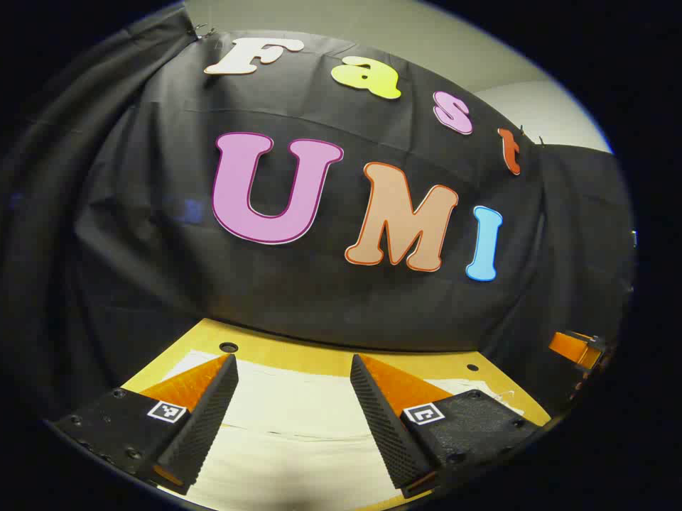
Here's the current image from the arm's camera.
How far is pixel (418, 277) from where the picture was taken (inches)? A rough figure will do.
around 29 inches
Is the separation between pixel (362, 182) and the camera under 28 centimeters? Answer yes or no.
no
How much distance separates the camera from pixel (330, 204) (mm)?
around 613 millimeters
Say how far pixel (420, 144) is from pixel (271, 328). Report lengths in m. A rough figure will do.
around 0.82 meters
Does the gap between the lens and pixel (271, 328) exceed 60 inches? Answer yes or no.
no
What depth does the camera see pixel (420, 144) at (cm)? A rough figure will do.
around 62 centimeters
